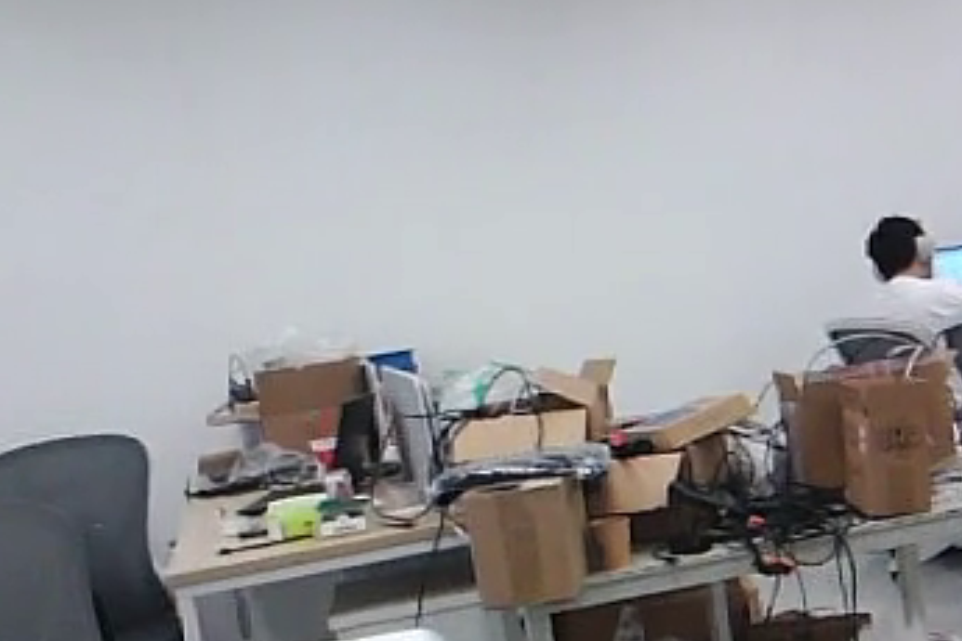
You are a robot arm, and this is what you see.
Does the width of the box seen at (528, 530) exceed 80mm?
yes
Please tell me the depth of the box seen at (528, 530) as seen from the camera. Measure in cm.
~227.5cm
